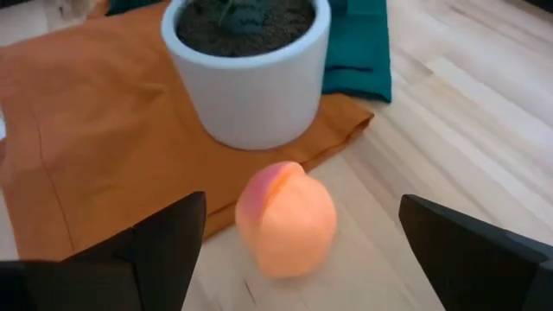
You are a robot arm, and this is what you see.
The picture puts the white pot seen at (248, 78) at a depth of 5.5 inches.
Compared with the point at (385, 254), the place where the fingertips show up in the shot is higher.
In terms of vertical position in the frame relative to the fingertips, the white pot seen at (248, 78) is further up.
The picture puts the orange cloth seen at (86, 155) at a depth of 7.2 inches.
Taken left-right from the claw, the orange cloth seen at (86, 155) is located 5.3 inches to the left.
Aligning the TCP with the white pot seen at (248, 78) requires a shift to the left.
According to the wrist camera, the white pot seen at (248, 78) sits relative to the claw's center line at 1.7 inches up.
